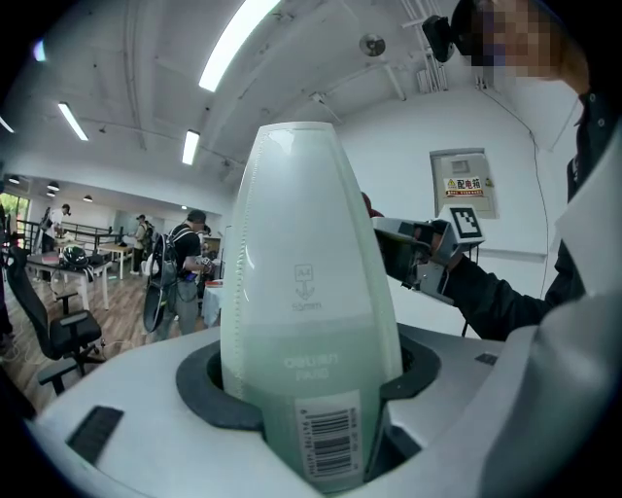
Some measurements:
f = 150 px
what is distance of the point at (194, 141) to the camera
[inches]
65.2 in.
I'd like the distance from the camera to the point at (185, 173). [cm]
289.9 cm.
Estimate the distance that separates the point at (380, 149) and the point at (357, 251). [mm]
1614 mm.
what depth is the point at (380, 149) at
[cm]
120.2 cm.
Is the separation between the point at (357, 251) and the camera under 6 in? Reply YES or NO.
YES.
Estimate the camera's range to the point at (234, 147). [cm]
253.8 cm.
